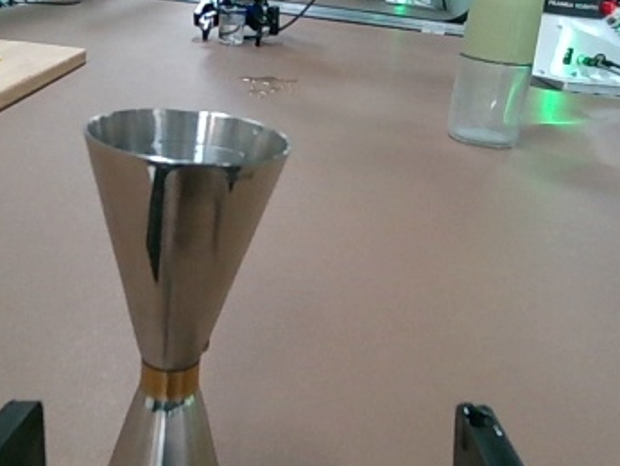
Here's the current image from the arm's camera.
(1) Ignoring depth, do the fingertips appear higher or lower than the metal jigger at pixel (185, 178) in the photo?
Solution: lower
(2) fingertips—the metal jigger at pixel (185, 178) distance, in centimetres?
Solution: 6 centimetres
